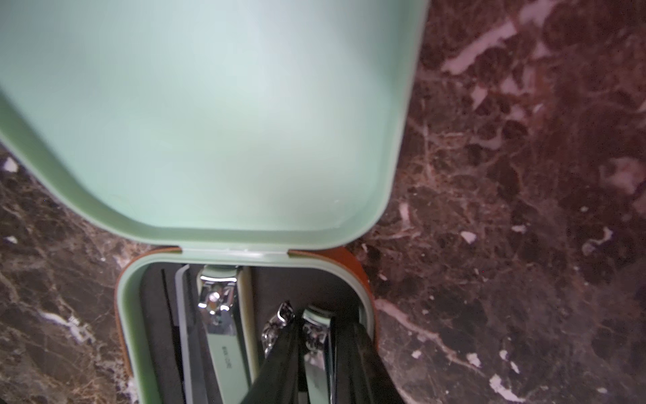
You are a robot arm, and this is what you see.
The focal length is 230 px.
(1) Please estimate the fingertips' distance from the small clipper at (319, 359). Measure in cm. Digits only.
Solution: 0.8
